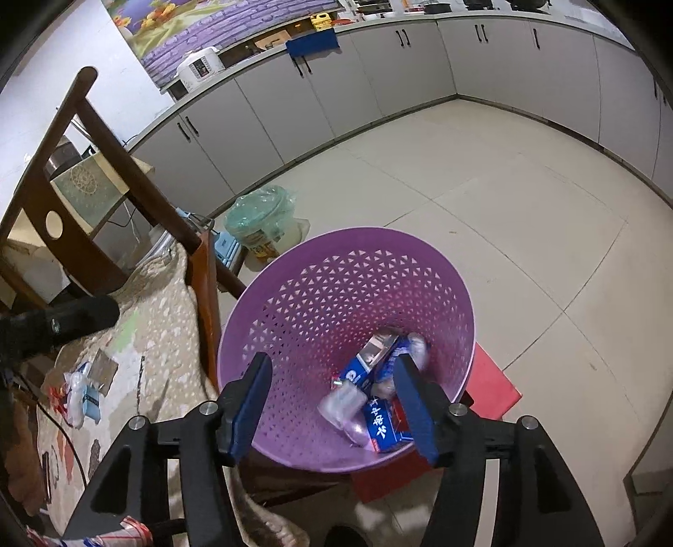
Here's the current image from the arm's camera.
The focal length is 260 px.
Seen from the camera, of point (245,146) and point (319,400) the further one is point (245,146).
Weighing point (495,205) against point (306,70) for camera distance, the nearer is point (495,205).
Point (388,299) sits 307 mm from the camera.
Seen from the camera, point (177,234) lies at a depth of 335 mm.
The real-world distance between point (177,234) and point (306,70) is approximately 1400 mm.
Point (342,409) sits 303 mm from the camera.
